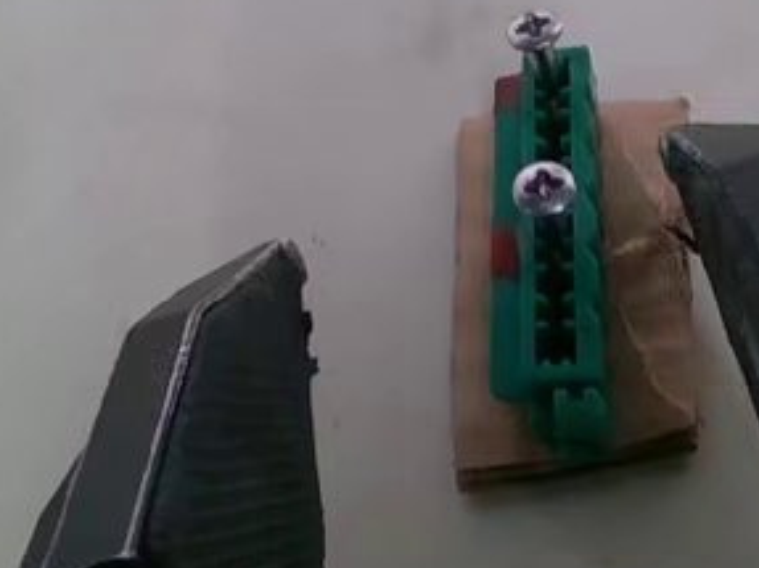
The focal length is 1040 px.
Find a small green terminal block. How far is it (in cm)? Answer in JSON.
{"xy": [548, 357], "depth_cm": 9.8}
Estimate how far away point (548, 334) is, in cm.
9.8
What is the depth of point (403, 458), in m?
0.109
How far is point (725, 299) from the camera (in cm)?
9.8
